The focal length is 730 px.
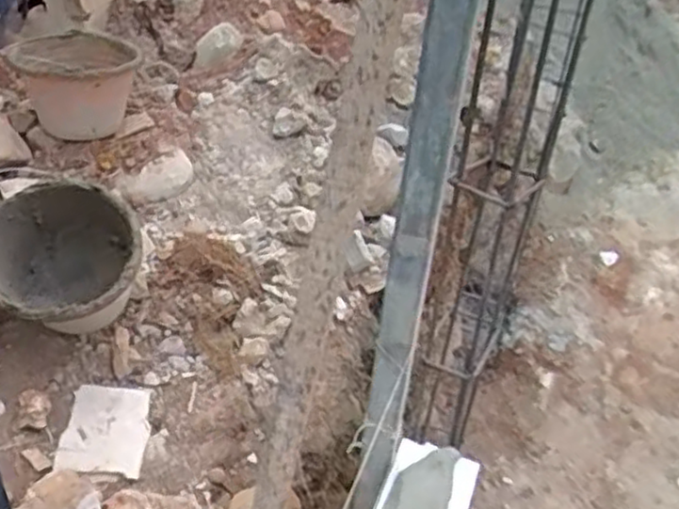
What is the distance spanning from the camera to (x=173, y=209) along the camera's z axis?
1328 mm

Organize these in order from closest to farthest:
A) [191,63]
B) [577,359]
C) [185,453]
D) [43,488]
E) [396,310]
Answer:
[396,310] < [43,488] < [185,453] < [191,63] < [577,359]

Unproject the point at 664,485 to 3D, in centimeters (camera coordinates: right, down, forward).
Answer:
(82.7, 59.1, 198.0)

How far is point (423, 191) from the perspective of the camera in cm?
67.4

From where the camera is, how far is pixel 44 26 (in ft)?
5.441

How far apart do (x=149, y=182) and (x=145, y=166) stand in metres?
0.034

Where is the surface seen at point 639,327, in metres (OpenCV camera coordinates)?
(0.916, 0.225, 2.353)

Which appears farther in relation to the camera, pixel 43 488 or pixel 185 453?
pixel 185 453

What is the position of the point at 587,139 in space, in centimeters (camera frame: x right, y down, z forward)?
(90.3, -42.3, 278.1)

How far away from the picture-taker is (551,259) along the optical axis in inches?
99.41

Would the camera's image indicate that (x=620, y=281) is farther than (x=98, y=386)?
Yes

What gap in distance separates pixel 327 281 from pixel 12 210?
763 millimetres

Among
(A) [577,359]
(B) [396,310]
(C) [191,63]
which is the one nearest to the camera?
(B) [396,310]

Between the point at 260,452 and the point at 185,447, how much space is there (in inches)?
4.38

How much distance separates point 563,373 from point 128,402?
1.549 m

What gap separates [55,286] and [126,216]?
20.3 centimetres

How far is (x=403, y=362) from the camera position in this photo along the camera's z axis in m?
0.792

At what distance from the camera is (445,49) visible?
0.591 m

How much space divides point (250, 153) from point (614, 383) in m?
1.369

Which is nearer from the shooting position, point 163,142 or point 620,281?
point 163,142

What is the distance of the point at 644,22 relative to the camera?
2639mm

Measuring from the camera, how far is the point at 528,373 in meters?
2.220

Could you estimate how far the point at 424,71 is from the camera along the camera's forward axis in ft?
2.014
